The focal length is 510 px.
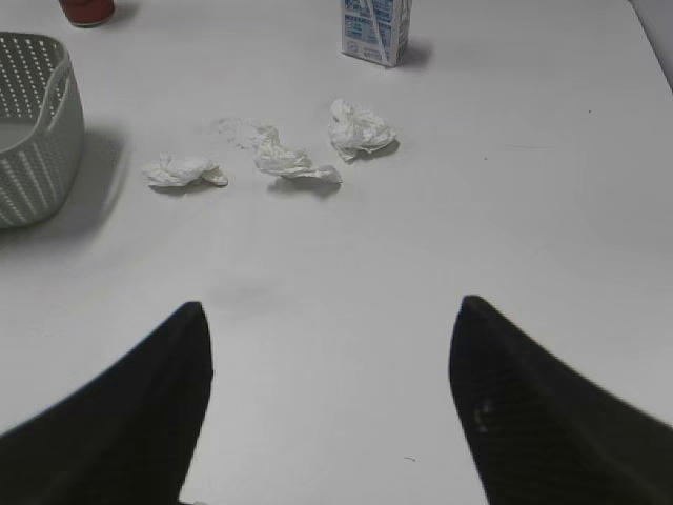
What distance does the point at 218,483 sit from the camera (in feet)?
1.010

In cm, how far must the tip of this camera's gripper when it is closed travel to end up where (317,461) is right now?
22.3

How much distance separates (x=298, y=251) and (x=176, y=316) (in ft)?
0.994

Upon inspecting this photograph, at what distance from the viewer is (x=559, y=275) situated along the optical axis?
384 mm

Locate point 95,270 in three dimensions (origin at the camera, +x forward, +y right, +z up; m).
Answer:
(0.408, -0.192, -0.029)

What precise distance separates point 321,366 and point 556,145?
0.293 metres

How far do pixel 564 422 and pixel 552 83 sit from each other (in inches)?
20.35

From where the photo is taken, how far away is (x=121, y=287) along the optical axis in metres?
0.397

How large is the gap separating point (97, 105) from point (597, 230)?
0.494 m

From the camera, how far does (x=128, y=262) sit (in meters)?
0.412

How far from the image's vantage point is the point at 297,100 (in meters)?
0.531

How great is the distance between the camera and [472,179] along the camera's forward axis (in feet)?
1.475

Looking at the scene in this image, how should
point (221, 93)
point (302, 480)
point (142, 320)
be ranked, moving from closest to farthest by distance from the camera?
1. point (302, 480)
2. point (142, 320)
3. point (221, 93)

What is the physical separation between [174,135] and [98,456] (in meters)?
0.479

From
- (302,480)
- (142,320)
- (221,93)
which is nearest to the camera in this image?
(302,480)

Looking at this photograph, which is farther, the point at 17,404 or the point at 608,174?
the point at 608,174

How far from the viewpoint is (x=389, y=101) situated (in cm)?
52.1

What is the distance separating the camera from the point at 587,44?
22.01 inches

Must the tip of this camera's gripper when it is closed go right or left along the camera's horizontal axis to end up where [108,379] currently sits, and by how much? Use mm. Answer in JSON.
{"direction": "left", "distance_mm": 36}

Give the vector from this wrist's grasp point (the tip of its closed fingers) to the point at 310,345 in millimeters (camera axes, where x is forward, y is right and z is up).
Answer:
(240, -19, -53)

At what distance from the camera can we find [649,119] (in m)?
0.481

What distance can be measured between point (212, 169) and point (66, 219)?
12.9 cm

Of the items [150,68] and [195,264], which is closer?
[195,264]

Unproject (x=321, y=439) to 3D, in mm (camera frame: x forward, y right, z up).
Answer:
(322, -11, -128)

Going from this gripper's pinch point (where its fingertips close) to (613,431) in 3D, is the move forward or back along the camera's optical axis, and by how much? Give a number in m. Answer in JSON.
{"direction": "back", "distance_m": 0.051}

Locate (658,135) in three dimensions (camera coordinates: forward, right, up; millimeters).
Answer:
(468, 287, 88)

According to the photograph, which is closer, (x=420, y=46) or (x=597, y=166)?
(x=597, y=166)
